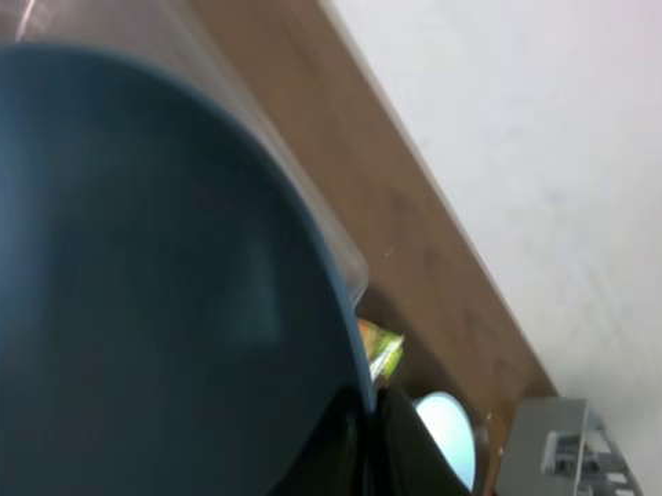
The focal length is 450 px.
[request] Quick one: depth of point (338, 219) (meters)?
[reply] 0.483 meters.
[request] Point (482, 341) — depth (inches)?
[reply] 24.4 inches.
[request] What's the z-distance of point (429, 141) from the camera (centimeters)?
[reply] 60.2 centimeters.
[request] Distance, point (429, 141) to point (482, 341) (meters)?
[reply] 0.290 meters.
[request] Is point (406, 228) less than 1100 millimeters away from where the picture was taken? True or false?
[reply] True.
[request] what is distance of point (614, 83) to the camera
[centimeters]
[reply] 45.1 centimeters.
